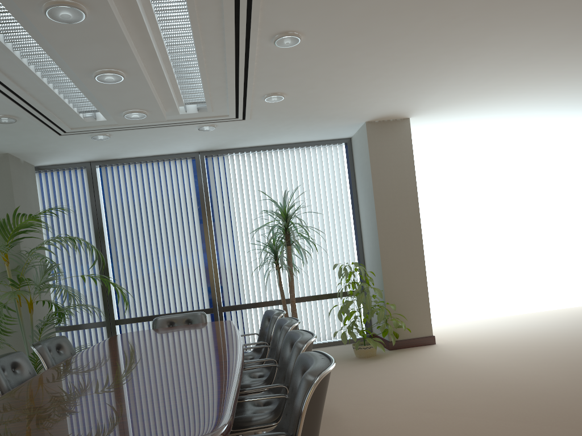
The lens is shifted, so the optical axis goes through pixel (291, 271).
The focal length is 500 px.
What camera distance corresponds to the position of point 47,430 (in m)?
2.19

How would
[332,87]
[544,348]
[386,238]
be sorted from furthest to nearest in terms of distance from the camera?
[386,238] → [544,348] → [332,87]

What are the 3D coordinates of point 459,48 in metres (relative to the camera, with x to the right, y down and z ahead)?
(1.49, -1.97, 4.42)

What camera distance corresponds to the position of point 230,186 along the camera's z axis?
290 inches

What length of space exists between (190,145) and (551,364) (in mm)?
5080

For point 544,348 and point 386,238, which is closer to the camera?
point 544,348

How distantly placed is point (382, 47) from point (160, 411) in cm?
344

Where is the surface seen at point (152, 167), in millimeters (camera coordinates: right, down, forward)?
(-2010, -1513, 7280)

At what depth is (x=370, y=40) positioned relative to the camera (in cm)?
402

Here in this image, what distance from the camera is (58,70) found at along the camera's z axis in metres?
3.94

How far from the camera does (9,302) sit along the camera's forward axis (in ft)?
20.2

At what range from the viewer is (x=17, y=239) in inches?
215

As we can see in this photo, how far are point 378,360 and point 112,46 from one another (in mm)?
4482

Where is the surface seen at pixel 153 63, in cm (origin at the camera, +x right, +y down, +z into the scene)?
(-103, -156, 375)

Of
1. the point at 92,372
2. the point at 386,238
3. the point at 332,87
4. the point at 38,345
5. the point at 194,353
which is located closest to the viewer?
the point at 92,372

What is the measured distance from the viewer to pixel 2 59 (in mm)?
3620

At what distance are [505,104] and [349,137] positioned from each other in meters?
2.13

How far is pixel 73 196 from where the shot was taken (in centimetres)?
717

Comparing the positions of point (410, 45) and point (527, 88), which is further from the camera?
point (527, 88)

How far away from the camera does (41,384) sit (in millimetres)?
3215

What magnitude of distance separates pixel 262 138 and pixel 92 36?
3.89 m

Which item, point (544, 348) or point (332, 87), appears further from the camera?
point (544, 348)

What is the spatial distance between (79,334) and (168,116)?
3.59 m
